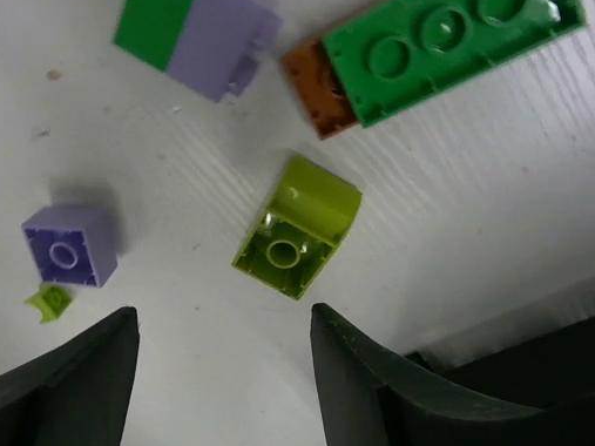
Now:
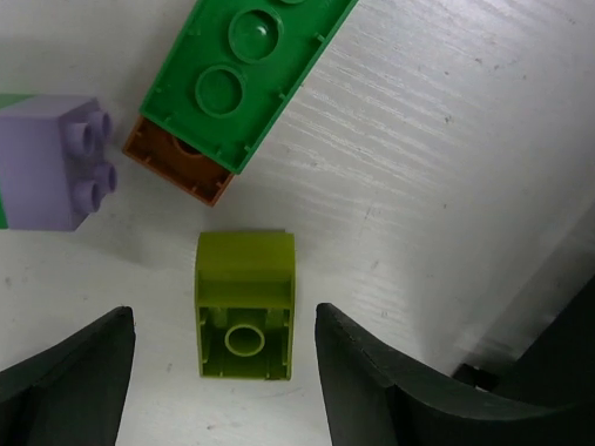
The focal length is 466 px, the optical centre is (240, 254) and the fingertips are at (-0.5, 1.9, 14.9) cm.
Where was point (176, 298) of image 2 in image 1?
[238, 195]
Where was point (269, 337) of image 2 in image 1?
[302, 260]
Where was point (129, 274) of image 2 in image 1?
[210, 156]
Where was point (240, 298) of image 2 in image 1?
[299, 220]
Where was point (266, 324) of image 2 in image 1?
[307, 250]
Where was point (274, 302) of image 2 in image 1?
[324, 236]
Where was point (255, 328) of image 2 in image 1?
[297, 248]
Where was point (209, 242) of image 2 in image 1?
[299, 166]
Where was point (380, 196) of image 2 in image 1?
[439, 199]
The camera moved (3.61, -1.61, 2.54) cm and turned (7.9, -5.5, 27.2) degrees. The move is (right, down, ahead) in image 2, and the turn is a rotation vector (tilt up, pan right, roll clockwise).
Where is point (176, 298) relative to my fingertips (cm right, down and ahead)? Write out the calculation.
Match in image 1: (238, 195)
Lens distortion: small
Corrected for the turn = (238, 195) rotated by (-7.9, 5.5, -27.2) degrees = (269, 254)
Shift in x = 269 - 176 = 93 px
Pixels from centre = 269 - 240 = 29 px
Depth = (focal length * move right - pixels from centre * move ahead) / shift = (466 * 3.61 - 29 * 2.54) / 93 = (1682.26 - 73.66) / 93 = 1608.6 / 93 = 17.3 cm
Right of the camera = (x - centre x) * depth / focal length = (176 - 240) * 17.3 / 466 = -2.4 cm
Down from the camera = (y - centre y) * depth / focal length = (298 - 254) * 17.3 / 466 = 1.6 cm
From the fingertips = (right, down, depth) - fingertips = (-2.4, 1.6, 17.3) - (-0.5, 1.9, 14.9) = (-1.9, -0.3, 2.4) cm
Between the fingers? no
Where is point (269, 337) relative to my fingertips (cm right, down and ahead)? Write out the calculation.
Match in image 1: (302, 260)
Lens distortion: small
Corrected for the turn = (302, 260) rotated by (-7.9, 5.5, -27.2) degrees = (358, 283)
Shift in x = 358 - 269 = 89 px
Pixels from centre = 358 - 240 = 118 px
Depth = (focal length * move right - pixels from centre * move ahead) / shift = (466 * 3.61 - 118 * 2.54) / 89 = (1682.26 - 299.72) / 89 = 1382.54 / 89 = 15.5 cm
Right of the camera = (x - centre x) * depth / focal length = (269 - 240) * 15.5 / 466 = 1.0 cm
Down from the camera = (y - centre y) * depth / focal length = (337 - 254) * 15.5 / 466 = 2.8 cm
From the fingertips = (right, down, depth) - fingertips = (1.0, 2.8, 15.5) - (-0.5, 1.9, 14.9) = (1.5, 0.9, 0.6) cm
Between the fingers? maybe
